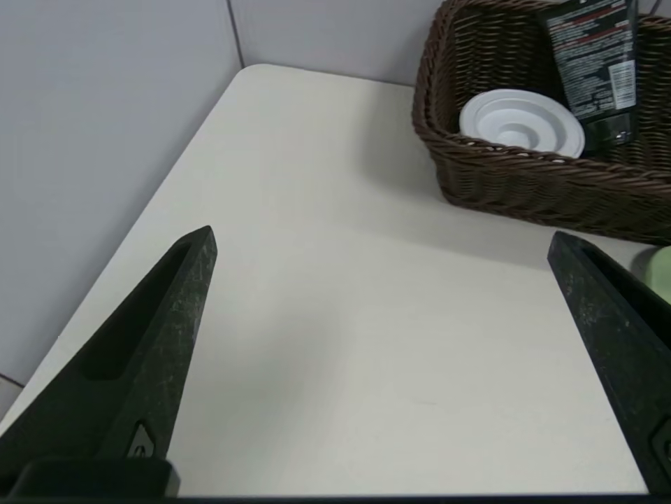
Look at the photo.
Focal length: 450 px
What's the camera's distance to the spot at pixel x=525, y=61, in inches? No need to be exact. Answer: The spot at pixel x=525, y=61 sits about 17 inches away.
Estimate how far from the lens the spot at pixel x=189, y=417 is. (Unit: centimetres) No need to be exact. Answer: It's about 30 centimetres away.
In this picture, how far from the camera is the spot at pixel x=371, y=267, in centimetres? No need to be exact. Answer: Close to 37 centimetres.
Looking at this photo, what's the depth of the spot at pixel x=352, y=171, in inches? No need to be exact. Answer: Looks like 17 inches.
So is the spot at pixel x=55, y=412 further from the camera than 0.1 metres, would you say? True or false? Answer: False
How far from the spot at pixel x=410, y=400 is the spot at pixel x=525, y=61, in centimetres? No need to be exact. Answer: Roughly 33 centimetres in a straight line.
